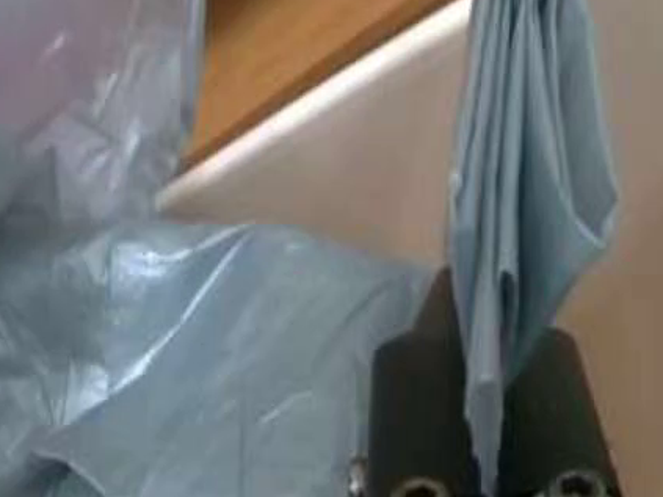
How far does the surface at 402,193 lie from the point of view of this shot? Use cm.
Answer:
Measured from the camera, the surface at 402,193 is 21.1 centimetres away.
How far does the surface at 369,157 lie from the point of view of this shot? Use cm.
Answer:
Measured from the camera, the surface at 369,157 is 20.7 centimetres away.
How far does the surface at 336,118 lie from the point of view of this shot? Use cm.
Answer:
Measured from the camera, the surface at 336,118 is 20.1 centimetres away.
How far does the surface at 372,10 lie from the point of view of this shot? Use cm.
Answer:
Measured from the camera, the surface at 372,10 is 51.2 centimetres away.
